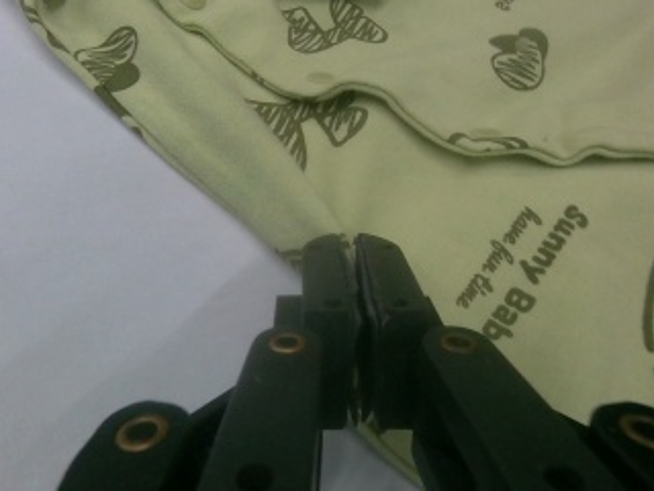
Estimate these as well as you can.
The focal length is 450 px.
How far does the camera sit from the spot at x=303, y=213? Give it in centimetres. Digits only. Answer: 10.1
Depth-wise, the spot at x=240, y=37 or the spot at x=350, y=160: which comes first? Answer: spot at x=350, y=160
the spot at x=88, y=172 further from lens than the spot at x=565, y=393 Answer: Yes
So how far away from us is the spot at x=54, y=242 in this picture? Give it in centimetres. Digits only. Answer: 11.1
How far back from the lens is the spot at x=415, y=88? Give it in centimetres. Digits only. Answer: 13.9
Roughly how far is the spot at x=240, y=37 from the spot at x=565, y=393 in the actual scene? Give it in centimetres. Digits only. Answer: 14.0
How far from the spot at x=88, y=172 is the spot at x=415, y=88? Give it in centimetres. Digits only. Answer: 10.1
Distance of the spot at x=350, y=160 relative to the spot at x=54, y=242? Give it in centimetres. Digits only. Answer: 8.0
